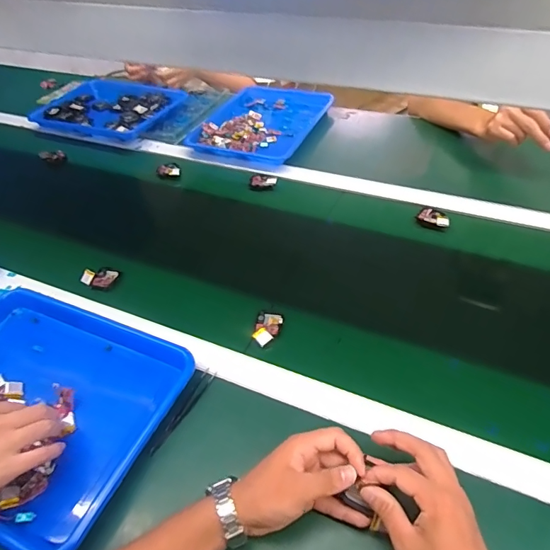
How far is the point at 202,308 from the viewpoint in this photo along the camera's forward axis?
83.7 cm

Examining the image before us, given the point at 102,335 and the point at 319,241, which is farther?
the point at 319,241

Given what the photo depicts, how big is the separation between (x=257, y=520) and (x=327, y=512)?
0.072 m

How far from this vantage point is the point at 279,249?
82.4 centimetres

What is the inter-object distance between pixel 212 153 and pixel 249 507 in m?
0.700

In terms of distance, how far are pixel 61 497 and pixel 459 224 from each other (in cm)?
65.5

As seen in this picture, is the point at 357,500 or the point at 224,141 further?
the point at 224,141

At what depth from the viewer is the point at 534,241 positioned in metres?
0.663

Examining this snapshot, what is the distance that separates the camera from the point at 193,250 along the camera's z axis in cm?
138.4

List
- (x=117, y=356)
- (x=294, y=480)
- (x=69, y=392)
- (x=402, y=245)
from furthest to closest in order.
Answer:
1. (x=402, y=245)
2. (x=117, y=356)
3. (x=69, y=392)
4. (x=294, y=480)

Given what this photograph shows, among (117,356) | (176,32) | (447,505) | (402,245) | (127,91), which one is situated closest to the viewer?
(176,32)

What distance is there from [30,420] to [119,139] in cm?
69.7

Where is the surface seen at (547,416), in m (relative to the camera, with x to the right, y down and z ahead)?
(0.302, 0.157, 0.474)

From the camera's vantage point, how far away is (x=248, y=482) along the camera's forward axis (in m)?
0.394

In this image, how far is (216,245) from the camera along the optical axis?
1336 mm

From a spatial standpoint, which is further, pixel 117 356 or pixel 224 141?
pixel 224 141

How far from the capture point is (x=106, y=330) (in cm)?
58.0

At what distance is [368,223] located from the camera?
764mm

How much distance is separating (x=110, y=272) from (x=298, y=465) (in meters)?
0.427

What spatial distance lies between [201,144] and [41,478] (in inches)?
26.42

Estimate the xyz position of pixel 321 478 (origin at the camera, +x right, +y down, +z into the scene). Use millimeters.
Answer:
(41, 180, 385)

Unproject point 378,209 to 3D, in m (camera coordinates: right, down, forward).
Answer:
(0.181, -0.114, 0.752)

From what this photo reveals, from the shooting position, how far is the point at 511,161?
3.347ft
